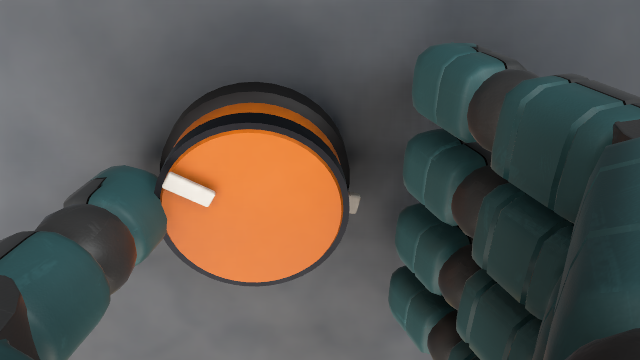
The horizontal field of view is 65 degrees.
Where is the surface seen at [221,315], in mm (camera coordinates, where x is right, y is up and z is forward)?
(-44, -61, 226)

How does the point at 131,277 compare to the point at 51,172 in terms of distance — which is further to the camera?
the point at 131,277

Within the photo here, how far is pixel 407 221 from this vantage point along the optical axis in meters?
0.17

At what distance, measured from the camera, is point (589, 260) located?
6.2cm

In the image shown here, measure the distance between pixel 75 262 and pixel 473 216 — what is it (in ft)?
0.34

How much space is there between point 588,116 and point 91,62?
0.15 m

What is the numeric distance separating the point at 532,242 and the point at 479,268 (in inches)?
1.41

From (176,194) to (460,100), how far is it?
9.0 centimetres

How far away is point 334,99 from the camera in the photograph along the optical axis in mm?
178

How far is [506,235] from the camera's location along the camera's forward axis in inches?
4.89

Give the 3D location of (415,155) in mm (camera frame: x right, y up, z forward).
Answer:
(30, 8, 159)

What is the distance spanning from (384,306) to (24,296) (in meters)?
0.15

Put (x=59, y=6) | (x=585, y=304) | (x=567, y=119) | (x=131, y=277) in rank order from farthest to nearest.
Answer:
(x=131, y=277), (x=59, y=6), (x=567, y=119), (x=585, y=304)

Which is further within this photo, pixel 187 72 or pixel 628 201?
pixel 187 72

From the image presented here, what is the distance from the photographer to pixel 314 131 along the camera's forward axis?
0.537ft

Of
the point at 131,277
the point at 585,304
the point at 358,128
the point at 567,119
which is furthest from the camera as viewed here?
the point at 131,277

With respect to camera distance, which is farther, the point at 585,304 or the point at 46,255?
the point at 46,255

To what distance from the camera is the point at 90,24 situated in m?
0.16

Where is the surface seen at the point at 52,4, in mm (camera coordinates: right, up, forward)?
(-84, 55, 157)

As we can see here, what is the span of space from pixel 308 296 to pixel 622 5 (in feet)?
0.53

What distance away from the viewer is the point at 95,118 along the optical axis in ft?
0.58

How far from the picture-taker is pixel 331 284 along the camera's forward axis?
8.68 inches

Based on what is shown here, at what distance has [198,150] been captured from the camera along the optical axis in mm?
151
